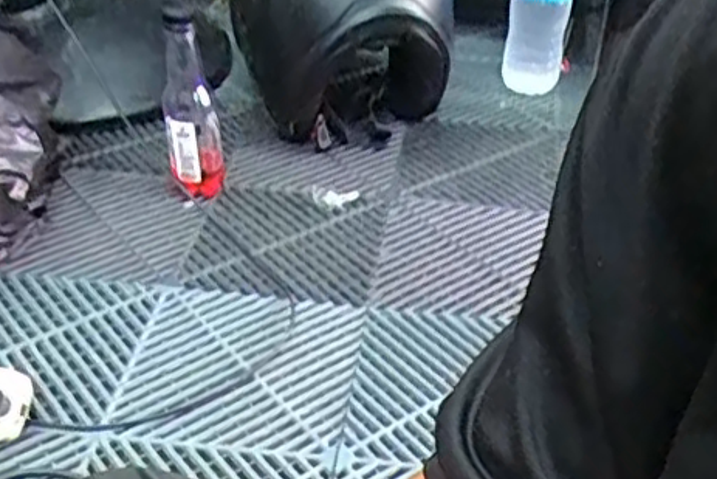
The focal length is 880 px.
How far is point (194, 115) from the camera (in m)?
0.907
